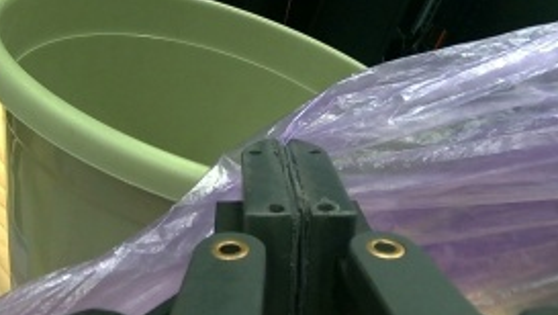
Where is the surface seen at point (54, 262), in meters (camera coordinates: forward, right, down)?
(0.168, -0.088, 0.041)

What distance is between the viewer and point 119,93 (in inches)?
11.12

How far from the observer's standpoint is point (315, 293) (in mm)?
80

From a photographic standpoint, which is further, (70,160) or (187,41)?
(187,41)

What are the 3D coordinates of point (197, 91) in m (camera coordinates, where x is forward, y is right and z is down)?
(0.314, -0.059, -0.048)

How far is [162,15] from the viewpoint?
0.283m

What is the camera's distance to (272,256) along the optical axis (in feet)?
0.257

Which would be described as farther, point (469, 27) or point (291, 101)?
point (469, 27)

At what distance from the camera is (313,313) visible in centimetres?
8.1

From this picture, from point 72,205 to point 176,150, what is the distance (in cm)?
17.8

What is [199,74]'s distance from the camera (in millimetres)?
311

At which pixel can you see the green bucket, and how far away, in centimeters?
(146, 88), 29.5 centimeters

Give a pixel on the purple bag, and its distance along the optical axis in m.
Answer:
[526,152], 0.115 m

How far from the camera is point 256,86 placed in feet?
1.057

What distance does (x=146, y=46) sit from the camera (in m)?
0.283

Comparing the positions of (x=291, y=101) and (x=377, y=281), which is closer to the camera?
(x=377, y=281)

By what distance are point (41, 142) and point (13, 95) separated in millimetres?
21

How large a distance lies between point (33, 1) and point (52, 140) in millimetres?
115

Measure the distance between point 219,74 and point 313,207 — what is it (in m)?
0.251
